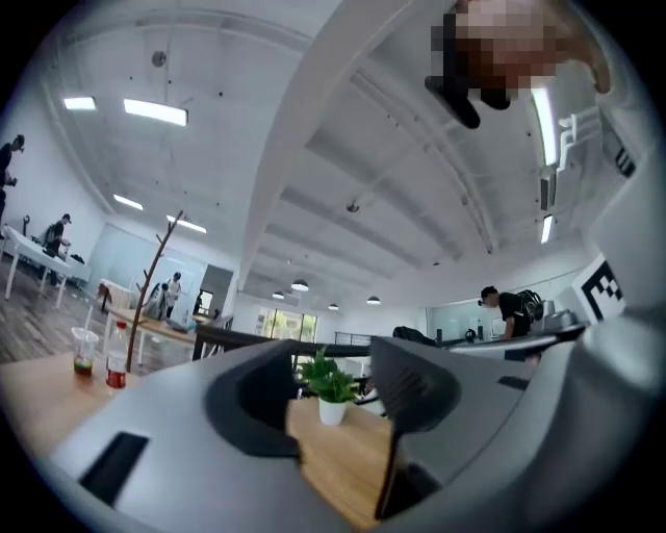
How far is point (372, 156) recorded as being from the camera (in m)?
2.298

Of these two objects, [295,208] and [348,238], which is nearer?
[295,208]

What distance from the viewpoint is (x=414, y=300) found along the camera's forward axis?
6.275 meters

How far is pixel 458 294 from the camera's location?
4.898m

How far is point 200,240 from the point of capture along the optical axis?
168.57 inches

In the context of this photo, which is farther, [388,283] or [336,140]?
[388,283]

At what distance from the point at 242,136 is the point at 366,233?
3705mm

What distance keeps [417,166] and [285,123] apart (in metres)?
2.464

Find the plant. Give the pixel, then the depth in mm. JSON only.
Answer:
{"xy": [331, 384], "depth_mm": 474}

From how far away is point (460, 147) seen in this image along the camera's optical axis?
159.2 centimetres

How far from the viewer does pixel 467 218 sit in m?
3.062

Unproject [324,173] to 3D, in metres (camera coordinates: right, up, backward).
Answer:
(-0.163, 1.758, -2.780)

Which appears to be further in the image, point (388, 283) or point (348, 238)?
point (388, 283)

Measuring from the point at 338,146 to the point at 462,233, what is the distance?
13.023 feet

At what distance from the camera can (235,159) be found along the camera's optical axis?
2.474m

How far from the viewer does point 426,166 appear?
220.9 centimetres

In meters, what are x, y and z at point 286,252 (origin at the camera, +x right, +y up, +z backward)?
(-1.720, 0.449, -5.741)

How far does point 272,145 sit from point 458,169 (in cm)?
274.3
